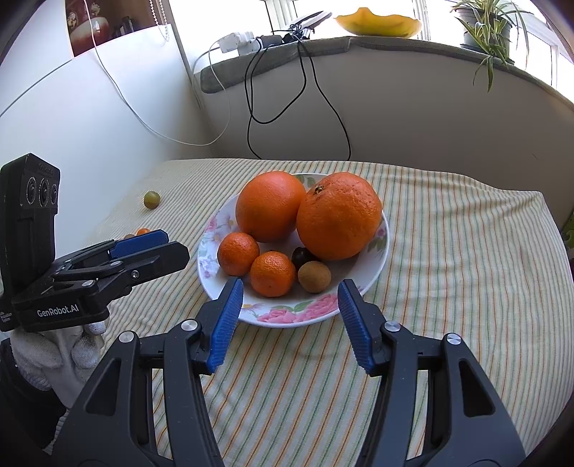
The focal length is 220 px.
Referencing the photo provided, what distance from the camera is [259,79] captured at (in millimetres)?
430

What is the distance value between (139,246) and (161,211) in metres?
0.199

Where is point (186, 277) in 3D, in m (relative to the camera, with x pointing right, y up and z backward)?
(-0.113, -0.056, -0.223)

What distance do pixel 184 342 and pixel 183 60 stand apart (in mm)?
709

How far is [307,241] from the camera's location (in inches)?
6.75

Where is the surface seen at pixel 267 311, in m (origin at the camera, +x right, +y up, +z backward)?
(-0.015, -0.062, -0.154)

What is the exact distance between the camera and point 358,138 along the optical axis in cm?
45.6

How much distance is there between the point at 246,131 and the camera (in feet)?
1.843

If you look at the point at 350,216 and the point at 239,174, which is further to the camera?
the point at 239,174

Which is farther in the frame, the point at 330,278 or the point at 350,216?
the point at 330,278

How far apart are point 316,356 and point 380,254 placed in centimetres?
9.1

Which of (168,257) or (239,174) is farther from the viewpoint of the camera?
(239,174)

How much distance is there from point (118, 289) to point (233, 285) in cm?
6.7

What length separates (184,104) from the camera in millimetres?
518

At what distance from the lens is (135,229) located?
318 millimetres

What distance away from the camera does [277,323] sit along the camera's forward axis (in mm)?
138

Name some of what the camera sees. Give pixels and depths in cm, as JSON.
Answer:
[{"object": "bowl", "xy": [287, 316], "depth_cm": 14.5}]

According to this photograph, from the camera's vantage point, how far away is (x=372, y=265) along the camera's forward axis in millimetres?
155
